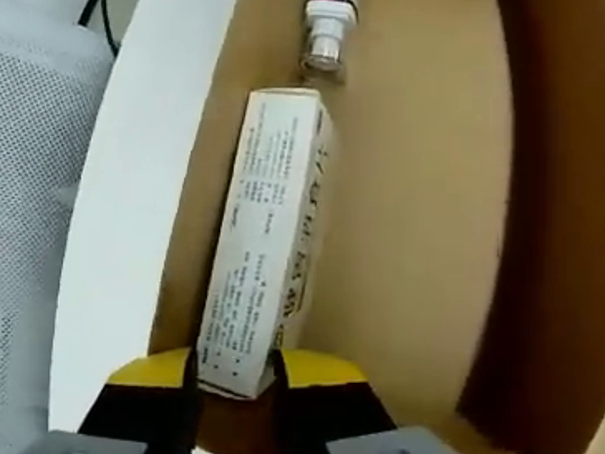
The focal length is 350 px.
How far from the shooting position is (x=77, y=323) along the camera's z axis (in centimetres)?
20.9

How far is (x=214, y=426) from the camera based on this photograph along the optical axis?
10.2 cm

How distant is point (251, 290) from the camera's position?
0.12 m

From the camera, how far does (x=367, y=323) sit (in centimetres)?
17.1

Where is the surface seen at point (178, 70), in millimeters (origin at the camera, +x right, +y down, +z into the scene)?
(-84, -109, 214)

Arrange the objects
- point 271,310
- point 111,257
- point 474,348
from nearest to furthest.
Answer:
point 271,310, point 474,348, point 111,257

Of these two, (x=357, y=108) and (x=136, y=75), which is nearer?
(x=357, y=108)

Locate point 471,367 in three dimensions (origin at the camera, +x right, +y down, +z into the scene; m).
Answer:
(0.090, 0.073, 0.157)

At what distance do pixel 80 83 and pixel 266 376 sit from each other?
254mm

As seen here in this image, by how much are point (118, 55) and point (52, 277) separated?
7.73 inches

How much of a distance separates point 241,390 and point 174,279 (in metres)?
0.05

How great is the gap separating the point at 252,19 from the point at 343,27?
66 mm

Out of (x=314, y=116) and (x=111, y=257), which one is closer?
(x=314, y=116)

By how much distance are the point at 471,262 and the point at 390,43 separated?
130mm

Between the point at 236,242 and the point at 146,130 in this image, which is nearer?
the point at 236,242

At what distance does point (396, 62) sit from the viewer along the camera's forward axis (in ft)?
0.59

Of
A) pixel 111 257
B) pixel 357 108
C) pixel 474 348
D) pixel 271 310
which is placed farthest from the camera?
pixel 111 257

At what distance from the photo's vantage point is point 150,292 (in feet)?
0.65

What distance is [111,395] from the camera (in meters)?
0.07

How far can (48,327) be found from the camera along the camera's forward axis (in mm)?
233

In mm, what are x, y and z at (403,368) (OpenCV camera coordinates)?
(54, 72, 164)

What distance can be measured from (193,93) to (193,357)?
0.563ft

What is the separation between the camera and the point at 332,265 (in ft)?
0.58
